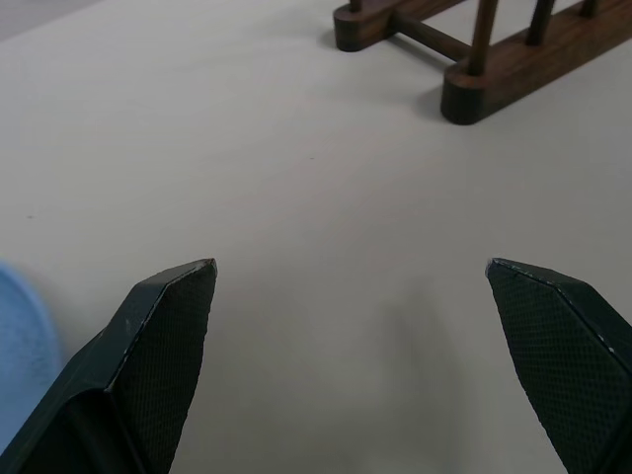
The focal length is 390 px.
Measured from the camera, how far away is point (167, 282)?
0.246 ft

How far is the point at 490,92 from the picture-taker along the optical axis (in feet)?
0.570

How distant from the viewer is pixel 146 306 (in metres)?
0.068

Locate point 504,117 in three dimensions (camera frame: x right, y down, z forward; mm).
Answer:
(91, -59, 188)

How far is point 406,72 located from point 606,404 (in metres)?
0.199

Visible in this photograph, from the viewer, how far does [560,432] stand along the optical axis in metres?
0.072

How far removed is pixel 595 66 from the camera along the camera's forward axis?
198 mm

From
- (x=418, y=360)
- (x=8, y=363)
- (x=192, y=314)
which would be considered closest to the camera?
(x=192, y=314)

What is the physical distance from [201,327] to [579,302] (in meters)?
0.077

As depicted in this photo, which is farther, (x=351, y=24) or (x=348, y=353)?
(x=351, y=24)

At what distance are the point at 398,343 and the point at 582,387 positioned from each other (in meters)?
0.059

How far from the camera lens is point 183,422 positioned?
77mm

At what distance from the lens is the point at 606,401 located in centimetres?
6.0

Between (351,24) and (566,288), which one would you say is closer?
(566,288)

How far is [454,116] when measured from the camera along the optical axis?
0.182 meters

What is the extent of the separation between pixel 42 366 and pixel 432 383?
0.132 metres

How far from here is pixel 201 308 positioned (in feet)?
0.299

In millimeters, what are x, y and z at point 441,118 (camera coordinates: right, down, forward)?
(62, -60, 192)

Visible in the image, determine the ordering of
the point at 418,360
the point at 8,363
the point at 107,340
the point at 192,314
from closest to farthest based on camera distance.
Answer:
the point at 107,340 < the point at 192,314 < the point at 418,360 < the point at 8,363

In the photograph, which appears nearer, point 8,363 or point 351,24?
point 8,363

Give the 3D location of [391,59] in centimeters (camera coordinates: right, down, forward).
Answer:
(4.5, -10.7, 23.0)

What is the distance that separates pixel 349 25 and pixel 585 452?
22.9 centimetres
